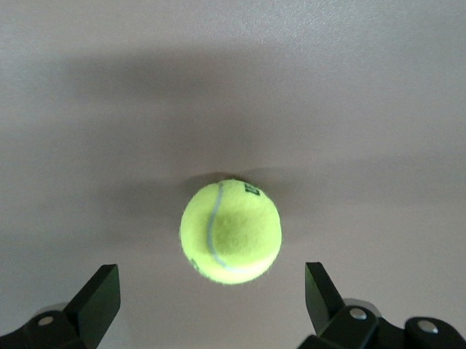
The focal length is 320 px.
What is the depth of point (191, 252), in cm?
19.7
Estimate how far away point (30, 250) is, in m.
0.259
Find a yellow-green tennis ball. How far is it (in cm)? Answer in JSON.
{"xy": [230, 224], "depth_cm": 18.8}
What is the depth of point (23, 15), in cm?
20.2
